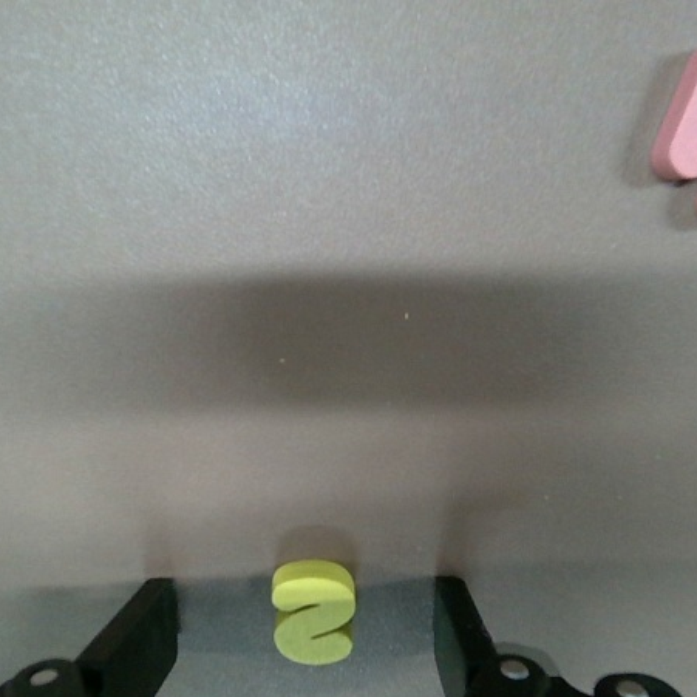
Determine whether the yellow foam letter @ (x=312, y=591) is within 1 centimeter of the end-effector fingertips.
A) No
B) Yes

A) No

